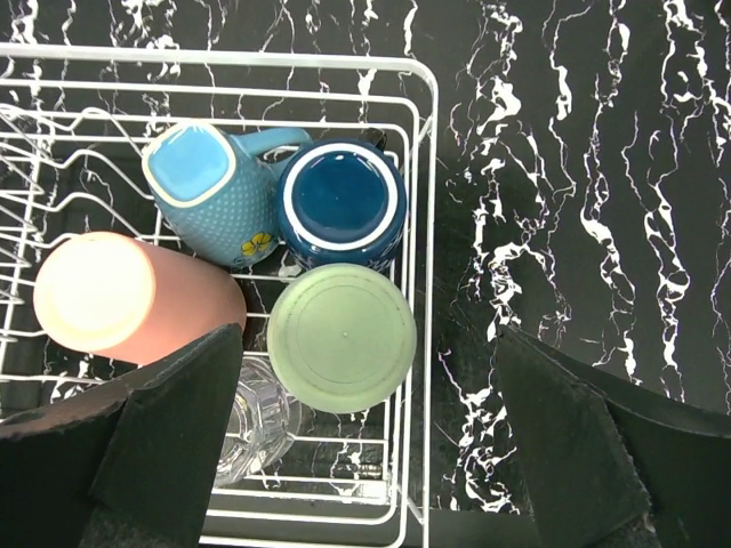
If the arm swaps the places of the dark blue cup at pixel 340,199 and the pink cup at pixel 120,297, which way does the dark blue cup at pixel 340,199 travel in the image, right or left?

Left.

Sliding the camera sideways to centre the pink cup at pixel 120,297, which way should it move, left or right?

Left.

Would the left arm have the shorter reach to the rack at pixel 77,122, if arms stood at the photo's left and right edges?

Yes.

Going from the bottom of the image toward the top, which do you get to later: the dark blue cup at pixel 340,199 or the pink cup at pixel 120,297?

The dark blue cup.

